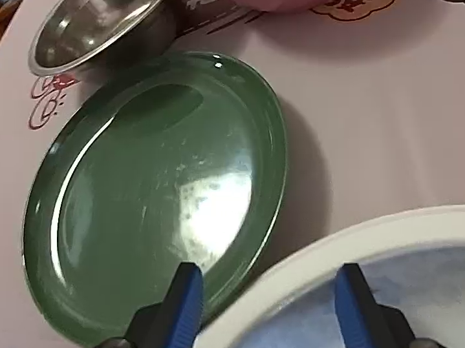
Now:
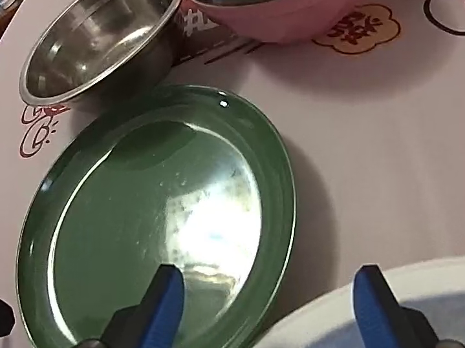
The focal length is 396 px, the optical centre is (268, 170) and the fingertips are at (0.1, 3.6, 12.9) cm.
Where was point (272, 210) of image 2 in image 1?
[264, 166]
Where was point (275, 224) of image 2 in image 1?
[267, 178]
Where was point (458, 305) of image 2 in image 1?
[445, 258]
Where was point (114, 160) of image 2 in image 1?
[118, 125]
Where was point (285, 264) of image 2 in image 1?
[274, 213]
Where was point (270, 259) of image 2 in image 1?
[261, 212]
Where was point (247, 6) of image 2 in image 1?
out of view
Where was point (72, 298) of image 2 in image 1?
[75, 259]
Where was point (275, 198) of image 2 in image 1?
[267, 154]
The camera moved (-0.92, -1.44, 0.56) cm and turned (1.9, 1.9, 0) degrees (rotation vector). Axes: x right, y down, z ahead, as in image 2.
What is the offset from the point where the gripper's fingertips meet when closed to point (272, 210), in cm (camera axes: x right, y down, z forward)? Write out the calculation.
In image 1: (264, 166)
Lens distortion: small
With the camera's turn undone = (264, 166) rotated by (-1.9, -1.9, 0) degrees = (251, 179)
Shift in y = 179 − 210 = -31 px
Pixels from centre = 179 − 170 = 9 px
Depth = (focal length × move down − pixels from centre × move ahead) ÷ shift = (396 × (-1.44) − 9 × 0.56) ÷ (-31) = (-570.24 − 5.04) ÷ (-31) = -575.28 ÷ (-31) = 18.6 cm
Right of the camera = (x − centre x) × depth ÷ focal length = (272 − 268) × 18.6 ÷ 396 = 0.2 cm
Down from the camera = (y − centre y) × depth ÷ focal length = (210 − 170) × 18.6 ÷ 396 = 1.9 cm
Offset = (right, down, depth) − fingertips = (0.2, 1.9, 18.6) − (0.1, 3.6, 12.9) = (0.1, -1.7, 5.7) cm
Would closing now pinch that exact spot? no
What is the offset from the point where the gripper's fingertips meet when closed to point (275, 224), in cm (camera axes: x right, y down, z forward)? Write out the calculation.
In image 1: (267, 178)
Lens distortion: small
With the camera's turn undone = (267, 178) rotated by (-1.9, -1.9, 0) degrees = (254, 191)
Shift in y = 191 − 224 = -33 px
Pixels from centre = 191 − 170 = 21 px
Depth = (focal length × move down − pixels from centre × move ahead) ÷ shift = (396 × (-1.44) − 21 × 0.56) ÷ (-33) = (-570.24 − 11.76) ÷ (-33) = -582 ÷ (-33) = 17.6 cm
Right of the camera = (x − centre x) × depth ÷ focal length = (275 − 268) × 17.6 ÷ 396 = 0.3 cm
Down from the camera = (y − centre y) × depth ÷ focal length = (224 − 170) × 17.6 ÷ 396 = 2.4 cm
Offset = (right, down, depth) − fingertips = (0.3, 2.4, 17.6) − (0.1, 3.6, 12.9) = (0.2, -1.2, 4.7) cm
Would closing now pinch that exact spot? no
